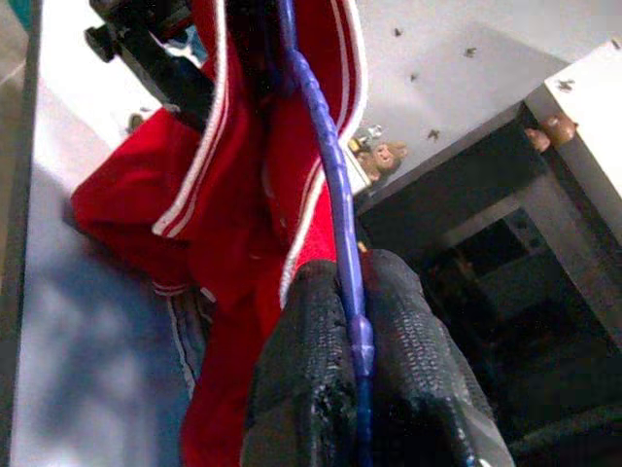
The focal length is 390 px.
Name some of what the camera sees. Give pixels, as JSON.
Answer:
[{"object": "purple hanger", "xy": [334, 209]}, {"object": "red garment", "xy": [243, 147]}]

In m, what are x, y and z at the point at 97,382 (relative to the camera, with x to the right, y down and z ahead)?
(-0.103, 0.073, 0.188)

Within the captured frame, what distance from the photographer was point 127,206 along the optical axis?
233 mm

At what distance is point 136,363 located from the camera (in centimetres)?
21.7

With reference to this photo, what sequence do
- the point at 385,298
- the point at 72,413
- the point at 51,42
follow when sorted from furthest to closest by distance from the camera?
the point at 51,42 → the point at 72,413 → the point at 385,298

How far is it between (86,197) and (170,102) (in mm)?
84

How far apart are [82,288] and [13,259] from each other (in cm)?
3.5

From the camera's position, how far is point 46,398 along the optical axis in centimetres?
16.3

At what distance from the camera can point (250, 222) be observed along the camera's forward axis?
0.199 metres

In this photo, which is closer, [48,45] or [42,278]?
[42,278]

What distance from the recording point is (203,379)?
23.4cm

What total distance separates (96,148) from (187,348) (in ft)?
0.546

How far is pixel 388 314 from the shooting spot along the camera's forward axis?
6.7cm

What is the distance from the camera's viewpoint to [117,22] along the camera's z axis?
19.5 cm

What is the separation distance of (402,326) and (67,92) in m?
0.338

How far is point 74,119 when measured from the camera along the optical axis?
0.956ft

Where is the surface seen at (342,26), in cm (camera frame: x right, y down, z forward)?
(1.1, -7.1, 13.5)
